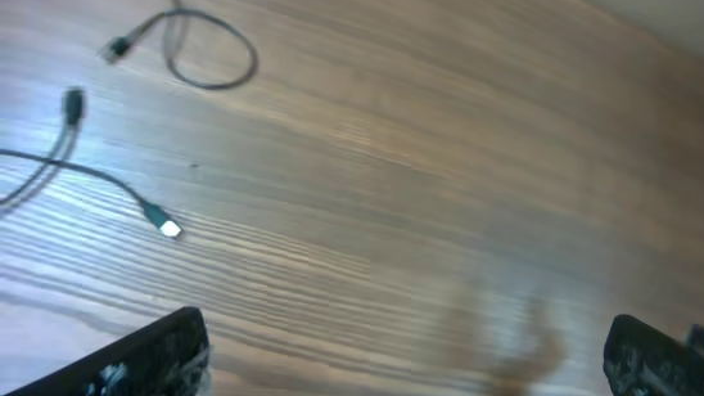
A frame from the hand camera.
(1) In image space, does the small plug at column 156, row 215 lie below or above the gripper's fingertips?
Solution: above
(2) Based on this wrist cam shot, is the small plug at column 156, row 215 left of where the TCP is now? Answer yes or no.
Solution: yes
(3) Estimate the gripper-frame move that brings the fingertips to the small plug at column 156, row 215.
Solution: 251 mm to the left; 132 mm down; 280 mm forward
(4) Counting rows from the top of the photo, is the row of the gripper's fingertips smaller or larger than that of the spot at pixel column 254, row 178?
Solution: larger
